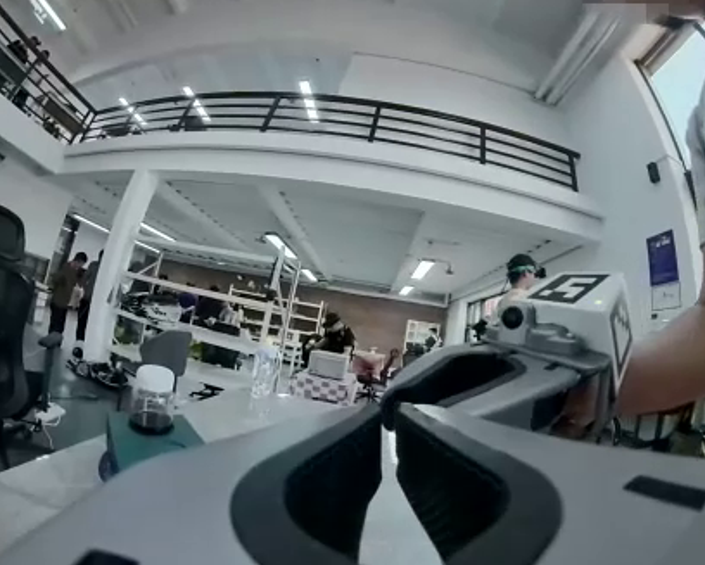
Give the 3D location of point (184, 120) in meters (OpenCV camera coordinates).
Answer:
(-2.432, -2.230, 3.060)

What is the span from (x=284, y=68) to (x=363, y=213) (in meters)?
4.142

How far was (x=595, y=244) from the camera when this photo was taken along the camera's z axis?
2214 millimetres

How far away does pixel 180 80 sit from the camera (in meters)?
5.149

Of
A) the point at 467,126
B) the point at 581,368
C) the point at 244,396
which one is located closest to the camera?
the point at 581,368

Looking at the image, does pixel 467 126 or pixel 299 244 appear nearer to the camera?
pixel 467 126

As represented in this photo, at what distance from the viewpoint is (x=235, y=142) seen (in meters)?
2.594

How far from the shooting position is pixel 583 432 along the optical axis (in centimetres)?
11.8

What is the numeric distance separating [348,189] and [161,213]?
503.6 cm

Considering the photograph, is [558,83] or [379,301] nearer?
[558,83]

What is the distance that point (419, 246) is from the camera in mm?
4222

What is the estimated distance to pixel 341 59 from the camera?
4295 millimetres

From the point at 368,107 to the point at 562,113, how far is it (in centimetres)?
302.2

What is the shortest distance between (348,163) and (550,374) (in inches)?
107.29

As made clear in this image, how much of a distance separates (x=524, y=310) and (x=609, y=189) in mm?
3448

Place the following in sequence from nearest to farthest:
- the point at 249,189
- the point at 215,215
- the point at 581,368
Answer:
the point at 581,368 → the point at 249,189 → the point at 215,215

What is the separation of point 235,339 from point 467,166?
298.4 cm

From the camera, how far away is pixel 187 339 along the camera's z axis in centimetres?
202.2

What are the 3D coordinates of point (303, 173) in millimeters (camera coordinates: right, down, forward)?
(-519, -1102, 2550)

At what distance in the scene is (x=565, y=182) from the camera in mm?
2527

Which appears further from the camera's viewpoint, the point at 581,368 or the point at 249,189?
the point at 249,189

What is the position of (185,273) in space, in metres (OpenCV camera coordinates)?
(-4.616, -0.218, 6.764)

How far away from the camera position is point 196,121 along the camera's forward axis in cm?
323.5
